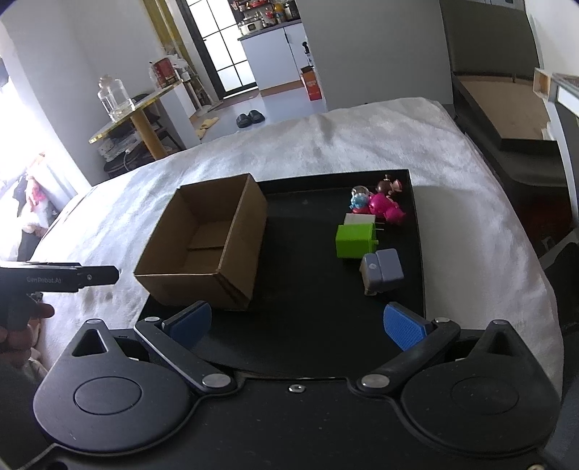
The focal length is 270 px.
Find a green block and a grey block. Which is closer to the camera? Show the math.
Green block: at (355, 240), depth ≈ 31.0 cm
Grey block: at (383, 269), depth ≈ 28.0 cm
Depths: 28.0 < 31.0
Closer to the camera: grey block
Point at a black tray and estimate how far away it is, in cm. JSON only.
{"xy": [307, 289], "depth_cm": 33.1}
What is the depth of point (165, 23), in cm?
203.5
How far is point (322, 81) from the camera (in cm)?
136.3
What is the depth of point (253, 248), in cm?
35.7
